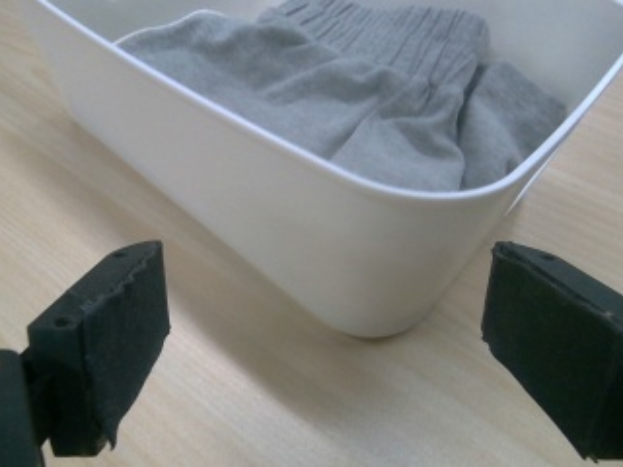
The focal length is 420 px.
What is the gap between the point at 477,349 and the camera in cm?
19.1

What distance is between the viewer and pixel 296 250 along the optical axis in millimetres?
159

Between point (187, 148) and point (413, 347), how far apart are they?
5.02 inches

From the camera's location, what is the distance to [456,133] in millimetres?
237

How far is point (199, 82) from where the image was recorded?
0.823 ft

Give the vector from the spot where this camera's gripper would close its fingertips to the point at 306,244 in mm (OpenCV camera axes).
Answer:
(-4, -3, 38)

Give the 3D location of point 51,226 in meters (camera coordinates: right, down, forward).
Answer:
(-0.135, -0.004, 0.211)

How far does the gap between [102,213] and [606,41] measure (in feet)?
0.881

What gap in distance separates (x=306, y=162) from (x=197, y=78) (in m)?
0.165

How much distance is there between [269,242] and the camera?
17.0cm

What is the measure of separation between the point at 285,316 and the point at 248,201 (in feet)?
0.196

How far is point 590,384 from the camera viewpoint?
7.0cm

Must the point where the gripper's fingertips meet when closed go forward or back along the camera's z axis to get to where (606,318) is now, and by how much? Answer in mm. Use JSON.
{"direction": "back", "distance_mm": 45}

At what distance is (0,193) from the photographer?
22.2 cm

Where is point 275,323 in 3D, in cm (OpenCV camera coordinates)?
(-1.6, 4.0, 18.8)

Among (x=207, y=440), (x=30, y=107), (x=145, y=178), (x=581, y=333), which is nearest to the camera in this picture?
(x=581, y=333)

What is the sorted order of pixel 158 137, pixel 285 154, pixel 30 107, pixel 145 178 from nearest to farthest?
pixel 285 154
pixel 158 137
pixel 145 178
pixel 30 107

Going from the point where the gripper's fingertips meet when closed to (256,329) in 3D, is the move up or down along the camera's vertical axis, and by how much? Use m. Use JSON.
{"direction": "down", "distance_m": 0.036}

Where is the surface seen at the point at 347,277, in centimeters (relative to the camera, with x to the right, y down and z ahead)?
(1.2, 1.5, 14.9)

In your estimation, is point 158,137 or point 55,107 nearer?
point 158,137

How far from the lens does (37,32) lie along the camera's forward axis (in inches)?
7.88

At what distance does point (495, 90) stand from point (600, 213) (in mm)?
95

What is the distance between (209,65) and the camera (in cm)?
26.0

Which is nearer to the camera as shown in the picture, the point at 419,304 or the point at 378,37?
the point at 419,304

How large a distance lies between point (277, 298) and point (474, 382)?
0.298ft

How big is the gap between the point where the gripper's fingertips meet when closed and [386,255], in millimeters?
29

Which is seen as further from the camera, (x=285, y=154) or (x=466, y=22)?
(x=466, y=22)
